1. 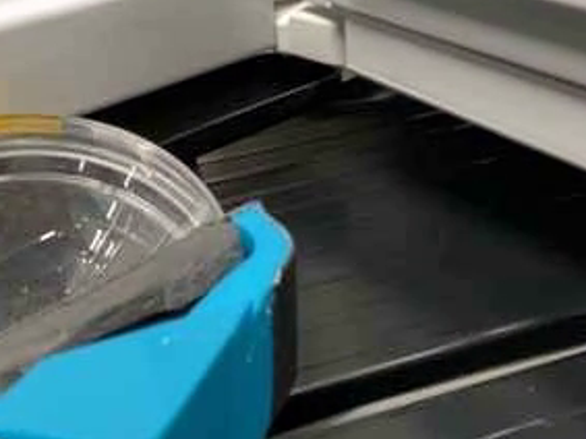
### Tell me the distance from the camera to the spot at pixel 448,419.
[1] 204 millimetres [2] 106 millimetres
[1] 204 millimetres

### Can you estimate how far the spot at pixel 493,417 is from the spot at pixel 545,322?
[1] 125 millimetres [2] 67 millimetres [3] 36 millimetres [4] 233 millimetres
[3] 36 millimetres

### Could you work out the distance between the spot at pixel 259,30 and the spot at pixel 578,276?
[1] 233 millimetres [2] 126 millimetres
[2] 126 millimetres

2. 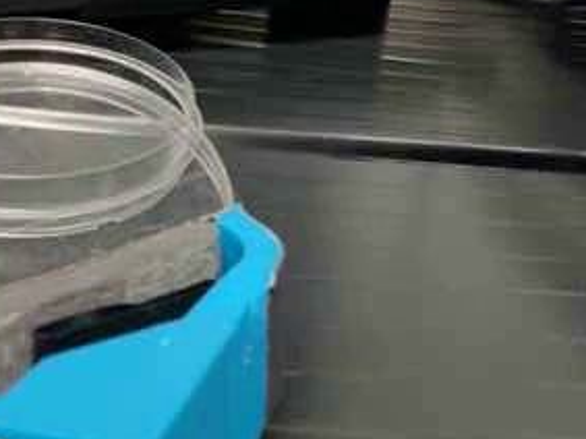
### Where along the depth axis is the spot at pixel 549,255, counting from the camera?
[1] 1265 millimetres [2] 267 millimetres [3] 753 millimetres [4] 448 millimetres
[2] 267 millimetres

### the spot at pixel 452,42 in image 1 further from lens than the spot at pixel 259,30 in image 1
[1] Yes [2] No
[2] No

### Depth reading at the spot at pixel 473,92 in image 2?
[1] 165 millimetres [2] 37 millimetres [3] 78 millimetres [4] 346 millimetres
[4] 346 millimetres

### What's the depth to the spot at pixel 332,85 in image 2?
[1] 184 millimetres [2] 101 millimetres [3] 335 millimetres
[3] 335 millimetres

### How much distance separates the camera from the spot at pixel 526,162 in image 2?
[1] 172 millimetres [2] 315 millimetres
[2] 315 millimetres

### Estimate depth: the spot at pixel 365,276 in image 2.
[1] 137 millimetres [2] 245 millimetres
[2] 245 millimetres

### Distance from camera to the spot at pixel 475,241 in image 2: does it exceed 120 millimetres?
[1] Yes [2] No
[1] Yes

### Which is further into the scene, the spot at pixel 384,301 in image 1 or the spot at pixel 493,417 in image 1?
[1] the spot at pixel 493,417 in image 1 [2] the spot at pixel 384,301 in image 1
[2] the spot at pixel 384,301 in image 1

